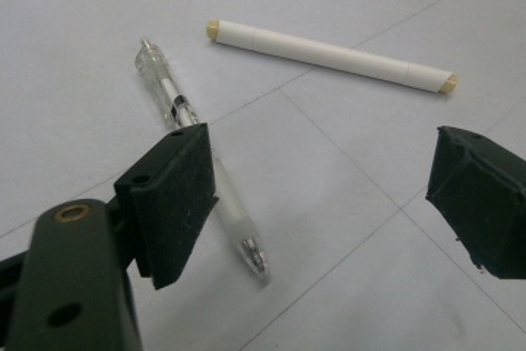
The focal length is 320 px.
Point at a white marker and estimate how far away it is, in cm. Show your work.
Pixel: (330, 56)
Opposite edges: (206, 28), (455, 85)
Size in pixels = √((455 − 206)² + (85 − 28)²) = 255 px
Physical size ≈ 14.6 cm
Distance from the camera = focal length × physical size / size in pixels = 320 × 14.6 / 255 = 18.3 cm
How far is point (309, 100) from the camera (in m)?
0.173
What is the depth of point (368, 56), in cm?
18.0
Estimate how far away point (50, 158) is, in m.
0.143
